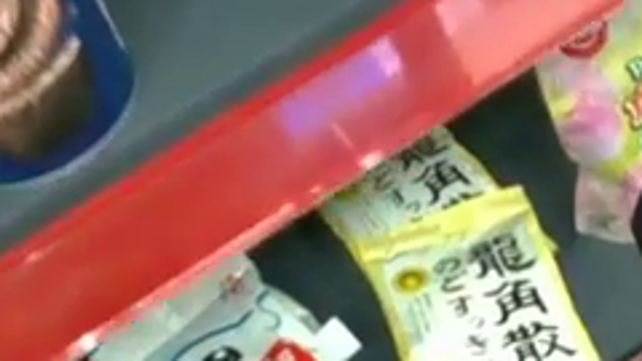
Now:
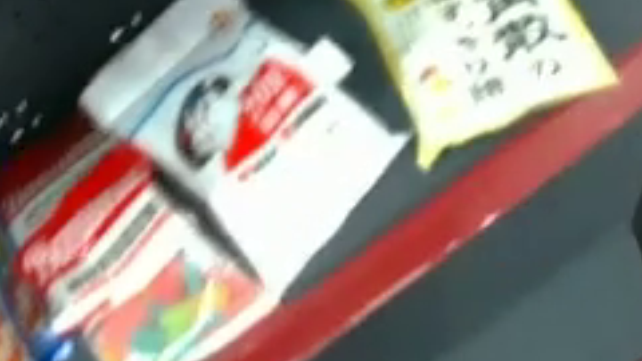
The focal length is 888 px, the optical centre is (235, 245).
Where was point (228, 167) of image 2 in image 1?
out of view
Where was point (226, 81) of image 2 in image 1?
[237, 354]
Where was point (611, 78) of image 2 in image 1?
out of view
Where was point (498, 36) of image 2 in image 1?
[508, 340]
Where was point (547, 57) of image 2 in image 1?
out of view
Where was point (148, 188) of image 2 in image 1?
out of view
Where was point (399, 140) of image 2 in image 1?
out of view
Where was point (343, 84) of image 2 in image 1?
out of view
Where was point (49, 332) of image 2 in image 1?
out of view
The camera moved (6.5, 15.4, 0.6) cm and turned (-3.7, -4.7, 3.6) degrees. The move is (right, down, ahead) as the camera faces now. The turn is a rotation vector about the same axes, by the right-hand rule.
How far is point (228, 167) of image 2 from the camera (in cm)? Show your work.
Match in image 1: out of view, so can't triangulate
Estimated depth ≈ 61.5 cm
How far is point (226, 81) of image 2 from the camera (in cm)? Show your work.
Match in image 1: (237, 354)
Lens distortion: small
Corrected for the turn = (237, 354) rotated by (3.7, 4.7, -3.6) degrees = (315, 294)
Disparity in y = 294 - 81 = 213 px
Pixels from centre = 294 - 245 = 49 px
Depth = (focal length · move down - pixels from centre · move ahead) / disparity = (888 · 15.4 - 49 · 0.6) / 213 = (13675.2 - 29.4) / 213 = 13645.8 / 213 = 64.1 cm
